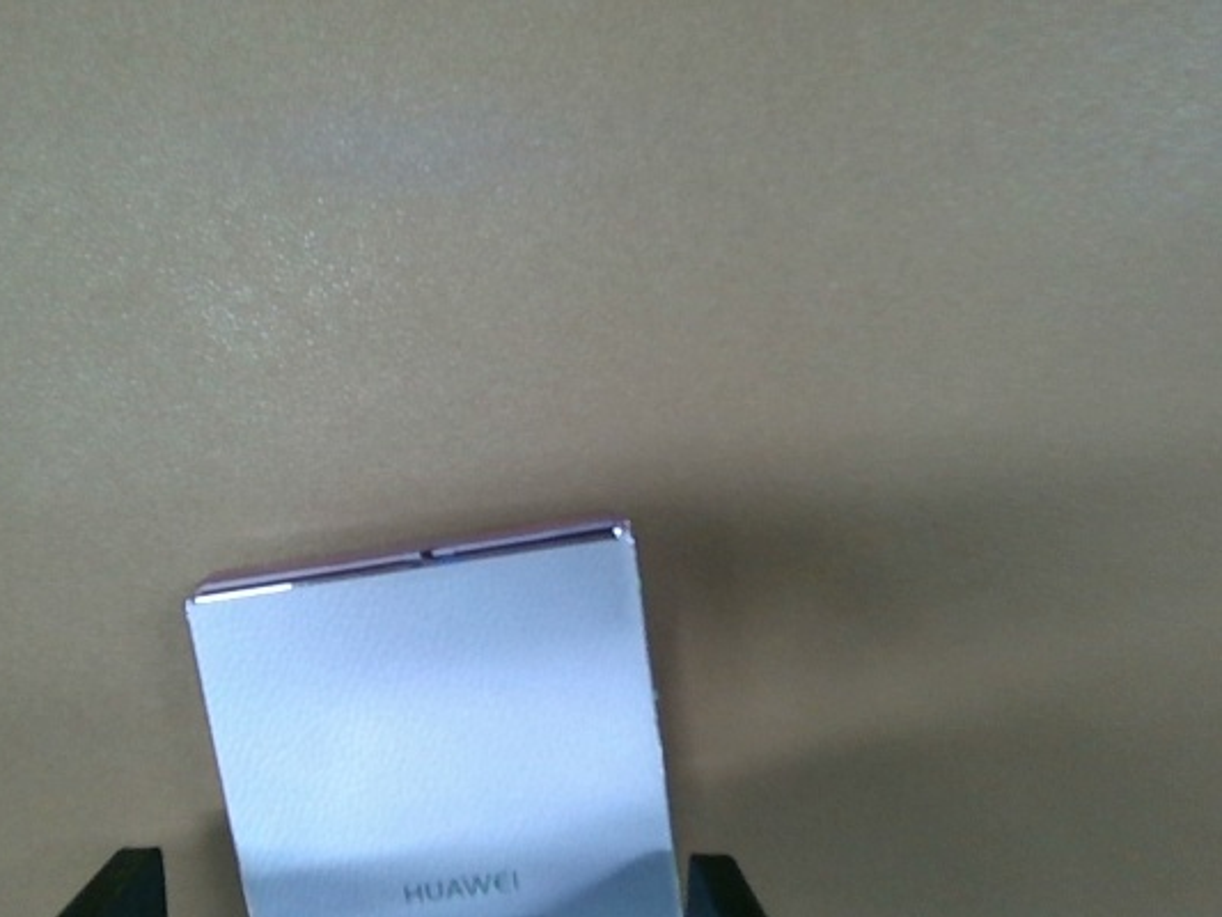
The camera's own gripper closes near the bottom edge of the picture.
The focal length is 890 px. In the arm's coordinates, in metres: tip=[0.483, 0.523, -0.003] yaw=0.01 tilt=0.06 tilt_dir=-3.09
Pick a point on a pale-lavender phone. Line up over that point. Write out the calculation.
Pale-lavender phone: pixel (434, 757)
Where the gripper would land: (435, 876)
Offset right in the image ≈ 0.003 m
Offset up in the image ≈ 0.029 m
Image right, in the arm's axes = (cos(yaw), sin(yaw)) = (cos(0.01), sin(0.01)) = (1.000, 0.010)
Image up, in the arm's axes = (-sin(yaw), cos(yaw)) = (-0.010, 1.000)
Move = offset right * image right + offset up * image up = 0.003 * (1.000, 0.010) + 0.029 * (-0.010, 1.000) = (0.003, 0.029) m
Goal = tip + move = (0.483, 0.523) + (0.003, 0.029) = (0.486, 0.552) m
Length of the move = sqrt(0.003^2 + 0.029^2) = 0.029 m
Lined up before the move (within 0.02 m)? 0.029 >= 0.02, so no
